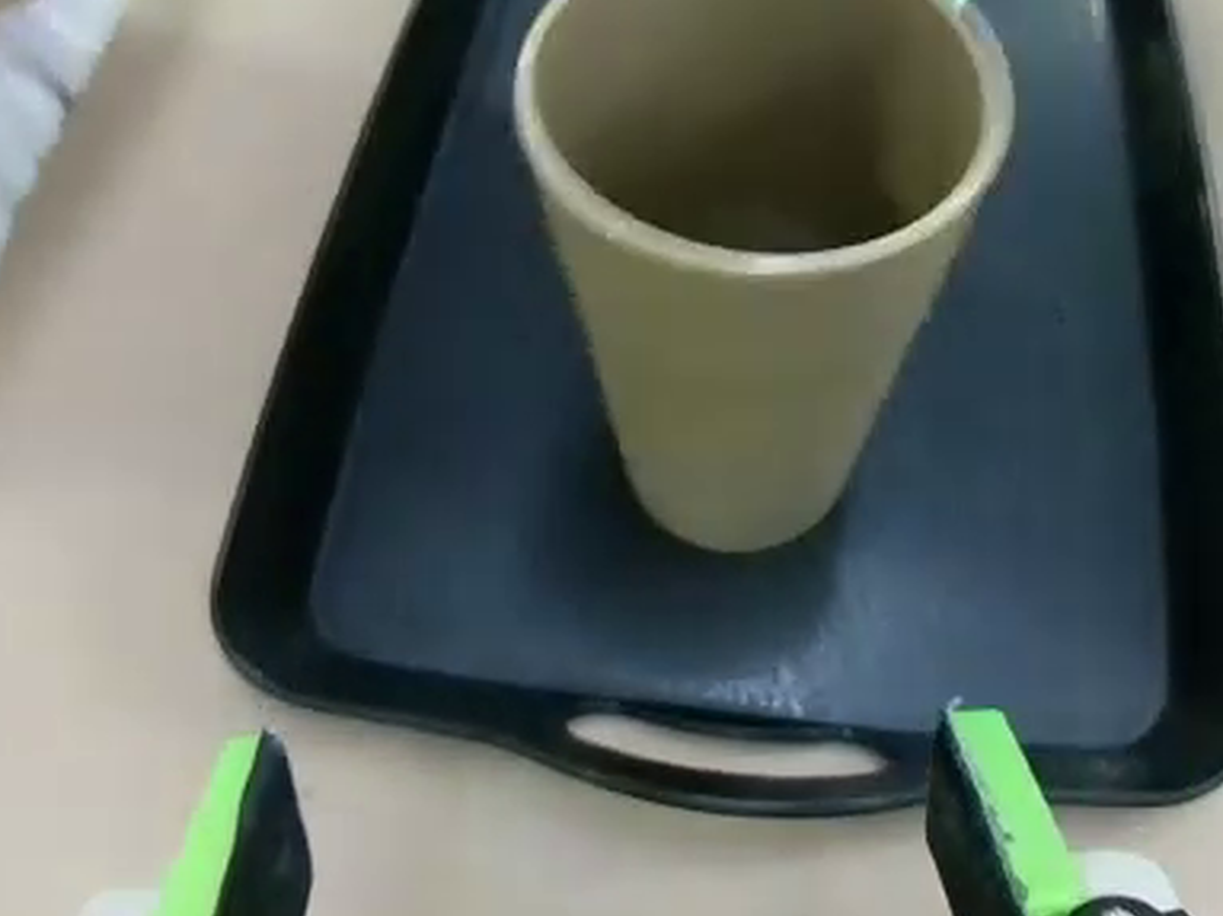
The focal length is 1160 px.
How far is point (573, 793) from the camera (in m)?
0.30
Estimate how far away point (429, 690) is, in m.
0.30
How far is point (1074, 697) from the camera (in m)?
0.31
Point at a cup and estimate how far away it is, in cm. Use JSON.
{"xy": [767, 126], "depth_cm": 26.3}
